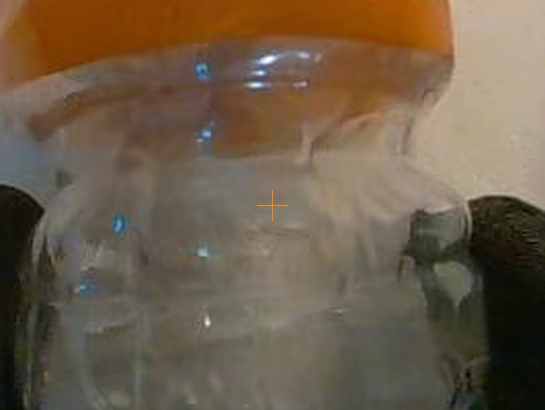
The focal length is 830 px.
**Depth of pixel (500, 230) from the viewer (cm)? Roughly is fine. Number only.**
9

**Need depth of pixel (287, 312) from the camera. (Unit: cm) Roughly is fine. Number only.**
8

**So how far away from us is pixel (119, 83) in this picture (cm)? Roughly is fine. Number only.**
8

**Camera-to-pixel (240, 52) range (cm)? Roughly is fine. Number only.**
8

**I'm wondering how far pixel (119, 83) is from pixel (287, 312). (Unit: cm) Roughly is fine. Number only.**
3

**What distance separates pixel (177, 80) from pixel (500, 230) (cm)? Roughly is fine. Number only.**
4

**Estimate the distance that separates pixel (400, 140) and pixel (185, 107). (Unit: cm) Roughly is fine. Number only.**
3

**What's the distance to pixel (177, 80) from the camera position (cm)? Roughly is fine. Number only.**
8

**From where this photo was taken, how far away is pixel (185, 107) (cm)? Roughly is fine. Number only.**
8

